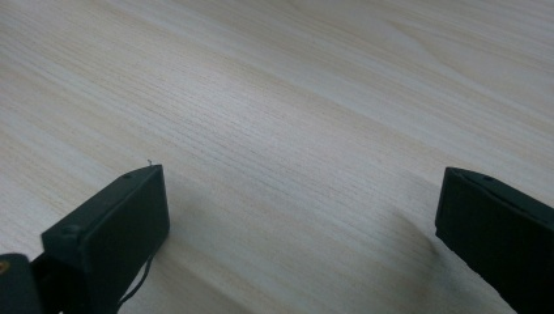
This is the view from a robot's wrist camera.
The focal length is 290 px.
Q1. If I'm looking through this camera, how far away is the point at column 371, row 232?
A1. Maybe 0.101 m.

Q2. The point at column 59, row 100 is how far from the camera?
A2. 0.120 m, roughly.

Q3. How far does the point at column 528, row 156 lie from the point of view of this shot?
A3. It's roughly 0.120 m from the lens.

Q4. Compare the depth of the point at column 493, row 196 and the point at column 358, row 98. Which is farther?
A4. The point at column 358, row 98 is more distant.

